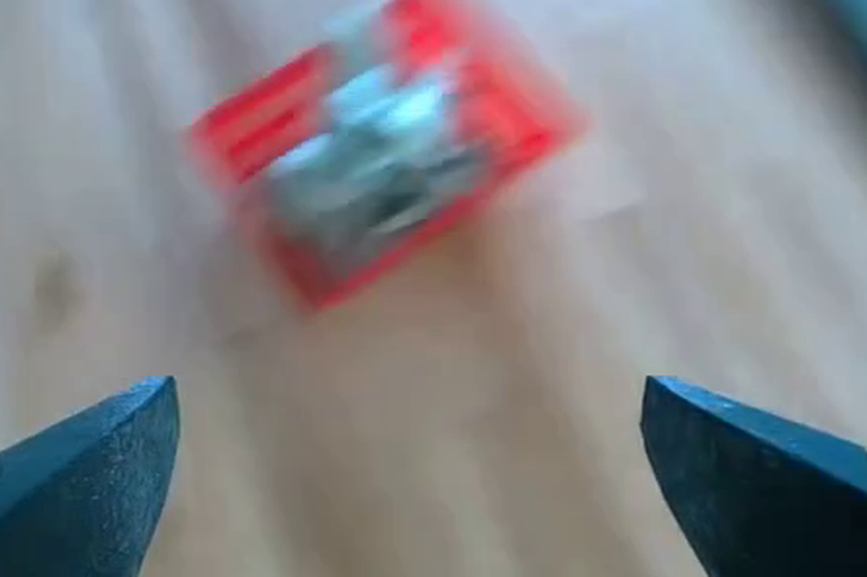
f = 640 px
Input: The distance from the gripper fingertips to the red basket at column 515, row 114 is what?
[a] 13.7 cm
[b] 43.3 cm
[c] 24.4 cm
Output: [c] 24.4 cm
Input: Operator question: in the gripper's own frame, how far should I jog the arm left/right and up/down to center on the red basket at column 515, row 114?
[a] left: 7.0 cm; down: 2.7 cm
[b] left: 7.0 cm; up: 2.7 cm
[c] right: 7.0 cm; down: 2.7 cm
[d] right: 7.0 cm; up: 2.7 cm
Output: [d] right: 7.0 cm; up: 2.7 cm
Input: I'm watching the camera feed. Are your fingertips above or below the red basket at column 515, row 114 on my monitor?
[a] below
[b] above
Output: [a] below
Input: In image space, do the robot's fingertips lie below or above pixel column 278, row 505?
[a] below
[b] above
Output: [b] above
